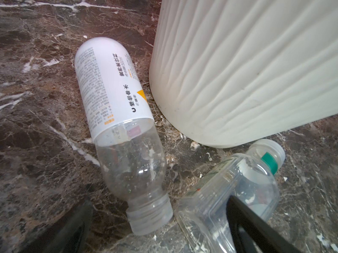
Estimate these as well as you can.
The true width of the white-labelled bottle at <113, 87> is 59 millimetres.
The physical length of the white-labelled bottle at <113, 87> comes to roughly 182 millimetres.
